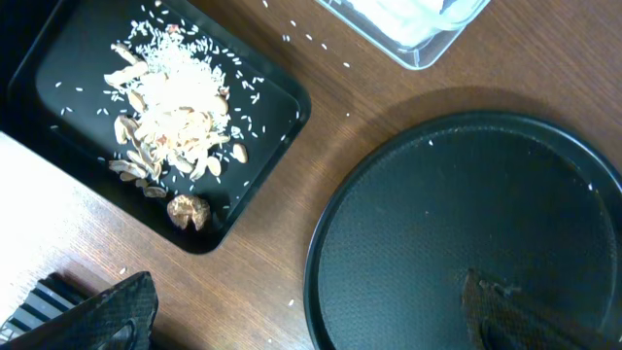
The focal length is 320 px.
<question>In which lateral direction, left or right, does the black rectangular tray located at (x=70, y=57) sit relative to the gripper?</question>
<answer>left</answer>
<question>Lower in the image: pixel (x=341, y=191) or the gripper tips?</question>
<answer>the gripper tips</answer>
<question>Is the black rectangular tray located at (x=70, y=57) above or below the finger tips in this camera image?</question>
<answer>above</answer>
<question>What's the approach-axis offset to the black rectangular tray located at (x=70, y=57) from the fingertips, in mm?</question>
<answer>255</answer>
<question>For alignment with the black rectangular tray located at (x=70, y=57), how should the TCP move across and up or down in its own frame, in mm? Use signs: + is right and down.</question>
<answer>-236, -42</answer>
